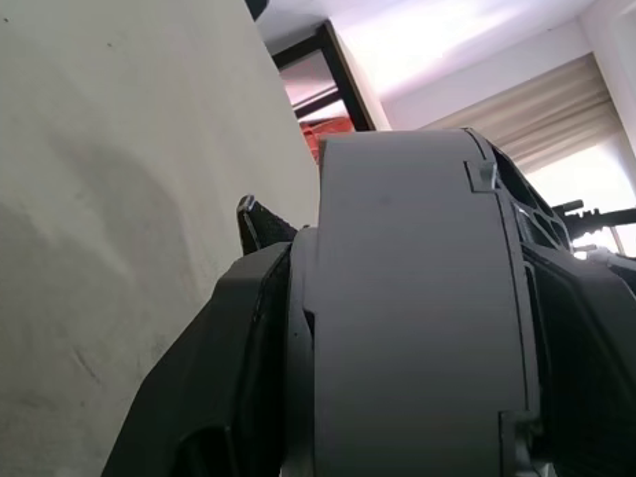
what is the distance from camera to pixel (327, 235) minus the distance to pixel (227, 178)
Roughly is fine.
-21 cm
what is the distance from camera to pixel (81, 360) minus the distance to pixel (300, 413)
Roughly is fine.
6 cm
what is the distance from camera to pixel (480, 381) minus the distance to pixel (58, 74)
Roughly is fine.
-10 cm
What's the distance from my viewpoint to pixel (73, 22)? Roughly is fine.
19 cm
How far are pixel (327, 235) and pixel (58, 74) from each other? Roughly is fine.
13 cm
